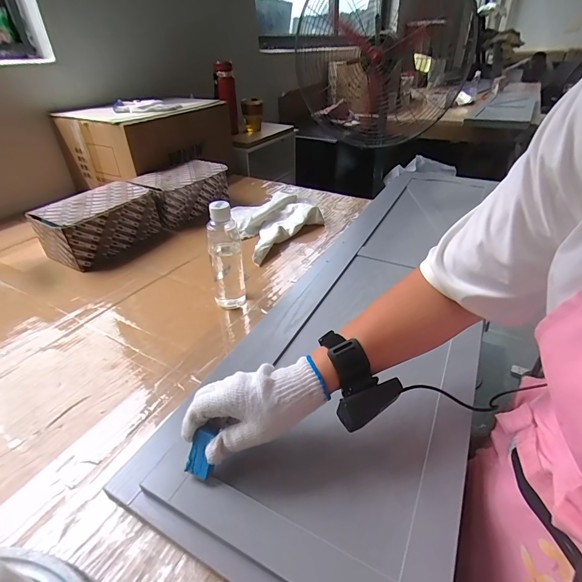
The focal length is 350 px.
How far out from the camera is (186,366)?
1.774 ft

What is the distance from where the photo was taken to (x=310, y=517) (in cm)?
33.9

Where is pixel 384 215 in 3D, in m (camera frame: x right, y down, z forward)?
(0.250, -0.203, 0.942)

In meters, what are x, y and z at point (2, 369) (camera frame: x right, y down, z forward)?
(-0.443, 0.121, 0.543)

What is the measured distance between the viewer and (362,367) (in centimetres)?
36.2

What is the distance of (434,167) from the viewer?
2116 mm

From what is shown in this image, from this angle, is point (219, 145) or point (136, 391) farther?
point (219, 145)

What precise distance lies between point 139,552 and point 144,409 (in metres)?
0.172

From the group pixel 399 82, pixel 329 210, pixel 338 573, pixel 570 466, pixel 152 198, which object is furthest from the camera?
pixel 399 82

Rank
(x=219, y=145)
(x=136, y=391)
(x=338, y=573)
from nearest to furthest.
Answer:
(x=338, y=573)
(x=136, y=391)
(x=219, y=145)

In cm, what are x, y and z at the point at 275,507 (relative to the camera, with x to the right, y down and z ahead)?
(-1.5, 21.1, 34.4)

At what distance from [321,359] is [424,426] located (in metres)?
0.167

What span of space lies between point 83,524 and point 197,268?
50.7cm

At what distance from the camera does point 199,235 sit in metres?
0.920

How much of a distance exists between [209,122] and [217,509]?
1.150 metres

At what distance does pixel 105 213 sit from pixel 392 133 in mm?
2039

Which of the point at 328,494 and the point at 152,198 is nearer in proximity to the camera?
the point at 328,494

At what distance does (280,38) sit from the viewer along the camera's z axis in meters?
1.978

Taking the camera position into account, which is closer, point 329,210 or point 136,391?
point 136,391

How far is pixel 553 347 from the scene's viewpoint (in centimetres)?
22.4

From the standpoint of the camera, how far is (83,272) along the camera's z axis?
782mm

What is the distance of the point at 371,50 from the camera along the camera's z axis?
1.328 meters

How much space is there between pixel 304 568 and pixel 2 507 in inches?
12.83
